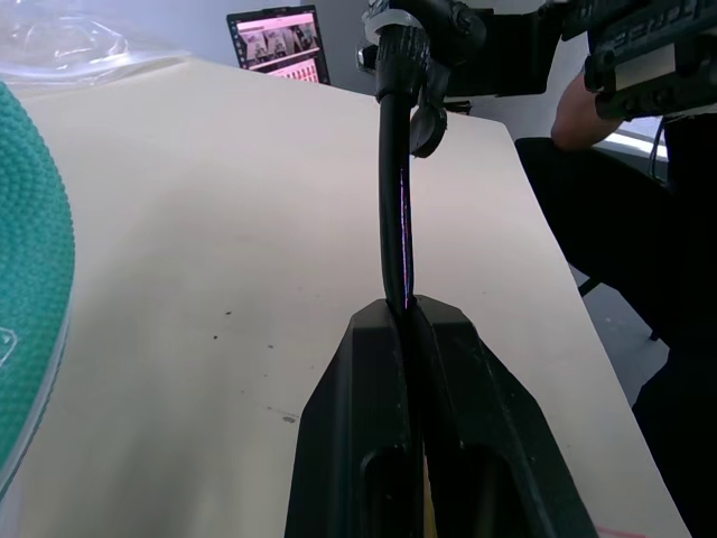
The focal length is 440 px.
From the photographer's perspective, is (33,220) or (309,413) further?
(33,220)

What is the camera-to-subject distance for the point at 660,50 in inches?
4.49

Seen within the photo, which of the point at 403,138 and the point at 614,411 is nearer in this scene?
the point at 403,138

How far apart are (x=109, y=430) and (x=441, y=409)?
0.459 feet

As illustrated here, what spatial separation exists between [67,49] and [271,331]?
0.384 meters

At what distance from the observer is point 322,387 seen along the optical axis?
71 millimetres

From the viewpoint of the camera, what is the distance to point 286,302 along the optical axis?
225 millimetres

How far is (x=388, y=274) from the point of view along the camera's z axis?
0.091 metres

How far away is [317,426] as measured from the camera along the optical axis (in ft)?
0.210

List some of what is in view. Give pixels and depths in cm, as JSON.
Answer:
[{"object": "person", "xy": [627, 168], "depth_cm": 83.0}]

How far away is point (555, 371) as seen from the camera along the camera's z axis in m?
0.229

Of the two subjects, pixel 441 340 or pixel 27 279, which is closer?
pixel 441 340

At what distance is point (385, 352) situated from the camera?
0.232ft

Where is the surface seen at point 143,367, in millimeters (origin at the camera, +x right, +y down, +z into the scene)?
(-86, 40, 178)

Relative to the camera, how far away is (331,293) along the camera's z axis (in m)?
0.238

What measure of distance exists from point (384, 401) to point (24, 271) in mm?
102

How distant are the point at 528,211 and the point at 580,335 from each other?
0.149 metres

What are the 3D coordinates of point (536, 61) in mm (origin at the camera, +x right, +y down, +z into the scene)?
(55, -64, 136)
